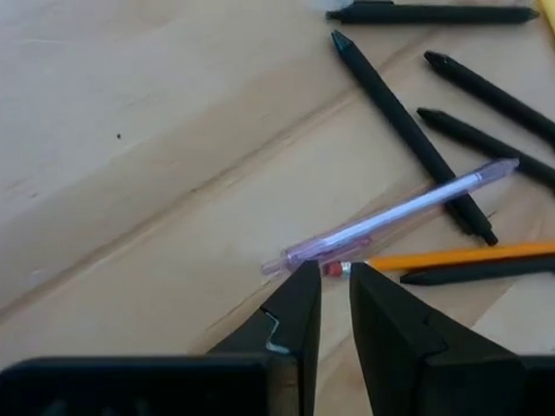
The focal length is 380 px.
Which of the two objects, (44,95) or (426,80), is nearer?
(44,95)

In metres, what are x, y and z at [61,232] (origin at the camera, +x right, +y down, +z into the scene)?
(-0.101, 0.012, 0.182)

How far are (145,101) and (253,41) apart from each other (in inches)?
2.74

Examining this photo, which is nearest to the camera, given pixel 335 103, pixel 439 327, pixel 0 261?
pixel 439 327

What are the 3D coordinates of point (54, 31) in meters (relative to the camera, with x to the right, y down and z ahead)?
(-0.109, -0.087, 0.191)

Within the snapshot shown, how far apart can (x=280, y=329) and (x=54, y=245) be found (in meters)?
0.15

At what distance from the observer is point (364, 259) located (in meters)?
0.21

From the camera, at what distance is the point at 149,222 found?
0.19 meters

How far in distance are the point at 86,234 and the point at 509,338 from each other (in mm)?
249

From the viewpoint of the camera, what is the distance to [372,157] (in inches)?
8.75

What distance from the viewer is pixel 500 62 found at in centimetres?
25.6

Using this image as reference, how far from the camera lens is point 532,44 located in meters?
0.27

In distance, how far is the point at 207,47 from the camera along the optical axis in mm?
207

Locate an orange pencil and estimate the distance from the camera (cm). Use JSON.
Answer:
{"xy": [483, 251], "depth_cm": 21.8}

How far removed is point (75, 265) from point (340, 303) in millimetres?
135

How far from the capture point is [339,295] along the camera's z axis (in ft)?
0.68

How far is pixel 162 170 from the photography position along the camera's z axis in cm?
19.4

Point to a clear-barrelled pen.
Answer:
[391,216]
